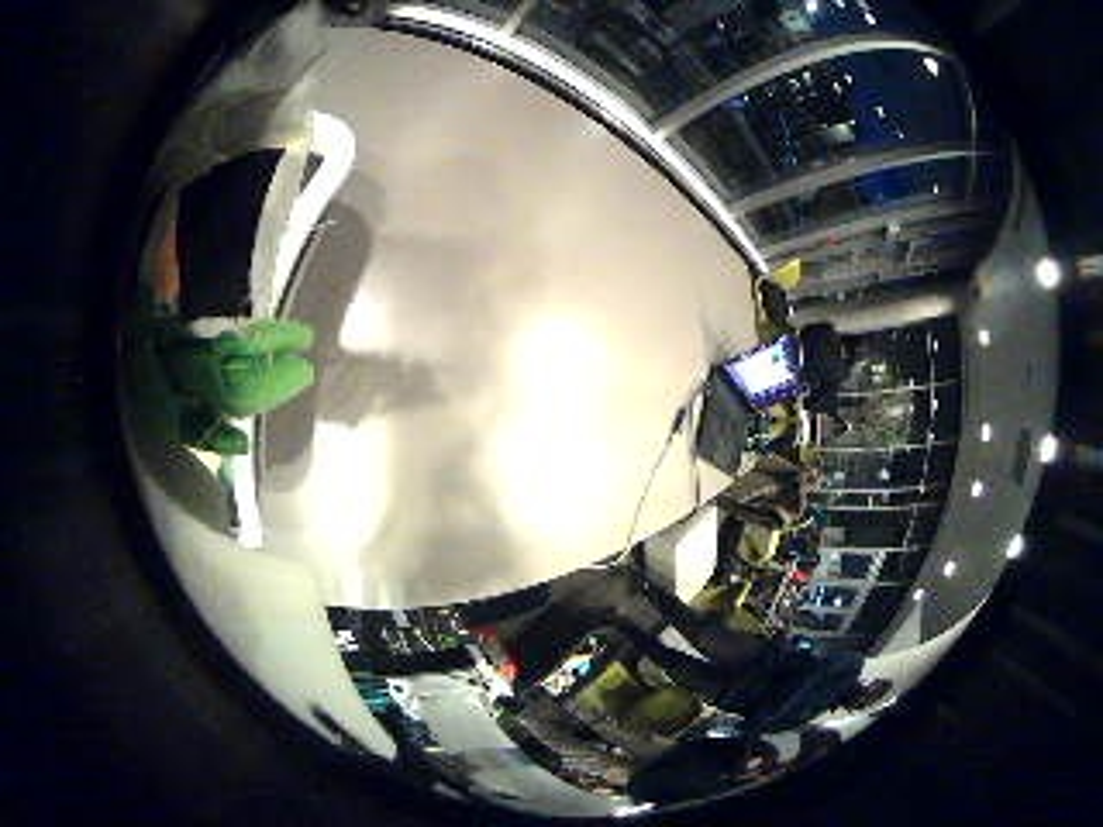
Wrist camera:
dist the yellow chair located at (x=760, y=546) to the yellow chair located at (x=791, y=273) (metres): 3.002
